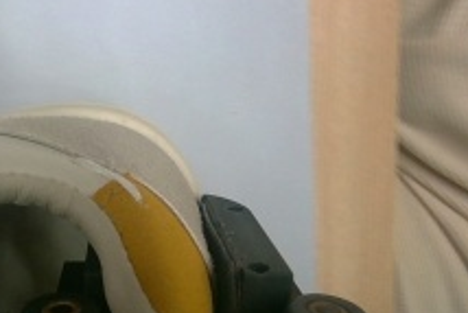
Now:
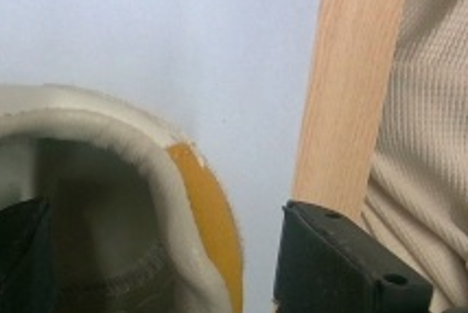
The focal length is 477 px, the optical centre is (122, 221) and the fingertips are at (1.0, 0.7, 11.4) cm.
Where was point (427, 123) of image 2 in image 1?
[460, 95]
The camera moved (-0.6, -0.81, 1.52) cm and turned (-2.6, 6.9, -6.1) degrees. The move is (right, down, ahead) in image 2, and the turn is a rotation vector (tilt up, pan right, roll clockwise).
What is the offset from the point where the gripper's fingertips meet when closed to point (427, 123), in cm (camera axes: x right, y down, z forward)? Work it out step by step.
In image 1: (460, 95)
Lens distortion: small
Without the rotation = (460, 95) rotated by (2.6, -6.9, 6.1) degrees = (395, 113)
Shift in x = 395 - 427 = -32 px
Pixels from centre = 395 - 122 = 273 px
Depth = (focal length * move right - pixels from centre * move ahead) / shift = (477 * (-0.6) - 273 * 1.52) / (-32) = (-286.2 - 414.96) / (-32) = -701.16 / (-32) = 21.9 cm
Right of the camera ~ 14.2 cm
Down from the camera ~ -4.5 cm
From the fingertips = (right, down, depth) - fingertips = (14.2, -4.5, 21.9) - (1.0, 0.7, 11.4) = (13.2, -5.2, 10.5) cm
Would the fingertips close on that exact spot? no
